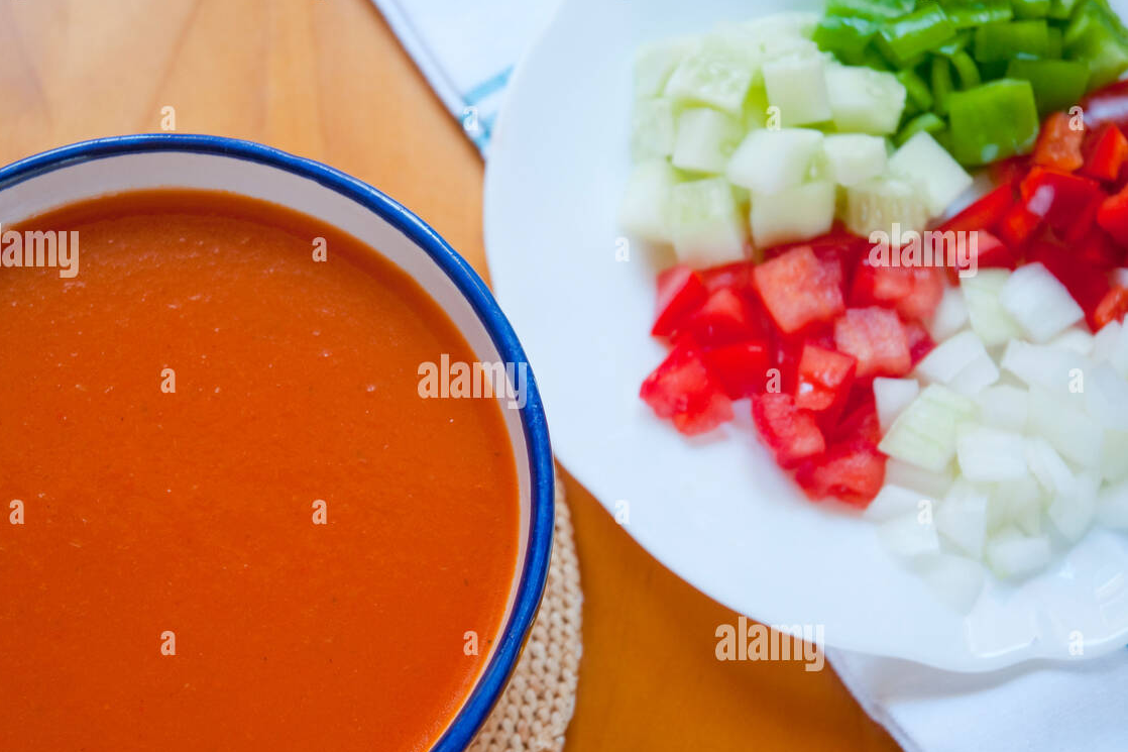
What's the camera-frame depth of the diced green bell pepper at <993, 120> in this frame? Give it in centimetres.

38.1

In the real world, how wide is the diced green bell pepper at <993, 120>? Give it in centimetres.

1.7

